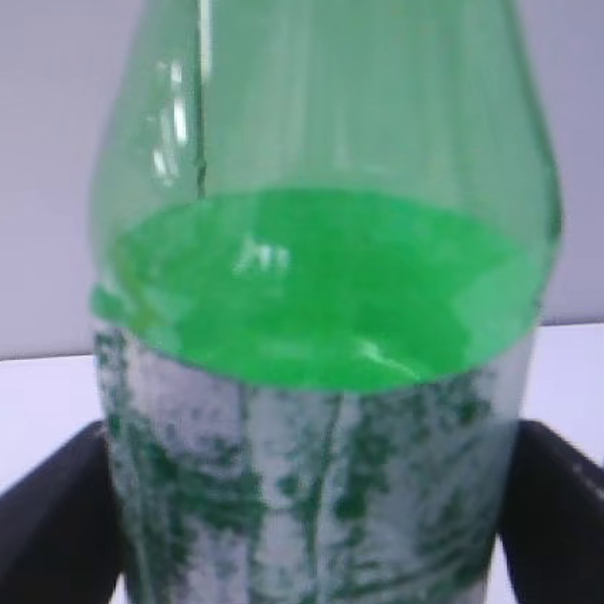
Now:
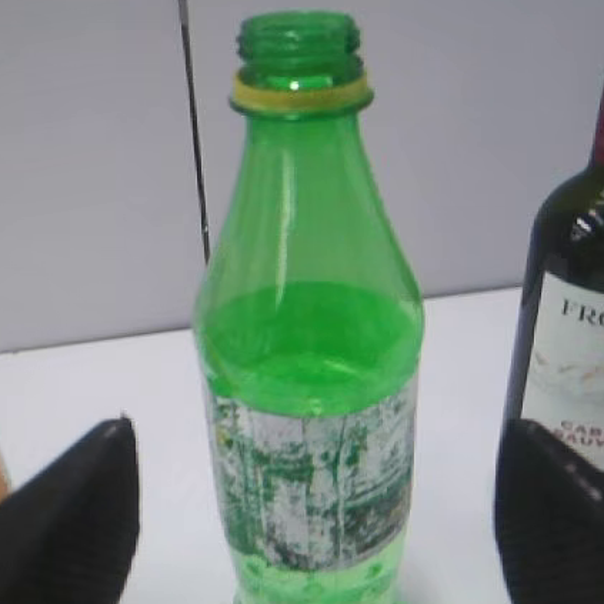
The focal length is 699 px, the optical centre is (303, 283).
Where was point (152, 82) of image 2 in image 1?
[138, 21]
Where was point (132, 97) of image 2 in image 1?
[112, 40]
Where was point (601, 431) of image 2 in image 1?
out of view
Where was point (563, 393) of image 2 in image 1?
out of view
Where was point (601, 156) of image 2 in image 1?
out of view
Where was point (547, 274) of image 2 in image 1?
out of view
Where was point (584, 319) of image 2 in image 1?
out of view
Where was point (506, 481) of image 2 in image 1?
on the gripper
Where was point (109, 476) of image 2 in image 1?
on the gripper
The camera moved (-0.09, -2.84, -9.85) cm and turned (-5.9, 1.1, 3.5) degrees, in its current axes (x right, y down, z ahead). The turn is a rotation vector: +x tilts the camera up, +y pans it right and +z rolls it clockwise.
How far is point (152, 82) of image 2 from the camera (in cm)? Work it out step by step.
Match in image 1: (138, 21)
Lens distortion: small
Without the rotation = (138, 21) rotated by (5.9, -1.1, -3.5) degrees = (97, -54)
Parallax in y = -54 - 82 = -136 px
Pixels from centre = -54 - 283 = -337 px
Depth = (focal length · move down - pixels from centre · move ahead) / parallax = (699 · (-2.84) - (-337) · (-9.85)) / (-136) = (-1985.16 - 3319.45) / (-136) = -5304.61 / (-136) = 39.0 cm
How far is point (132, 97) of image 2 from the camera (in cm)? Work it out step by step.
Match in image 1: (112, 40)
Lens distortion: small
Without the rotation = (112, 40) rotated by (5.9, -1.1, -3.5) degrees = (72, -32)
Parallax in y = -32 - 97 = -129 px
Pixels from centre = -32 - 283 = -315 px
Depth = (focal length · move down - pixels from centre · move ahead) / parallax = (699 · (-2.84) - (-315) · (-9.85)) / (-129) = (-1985.16 - 3102.75) / (-129) = -5087.91 / (-129) = 39.4 cm
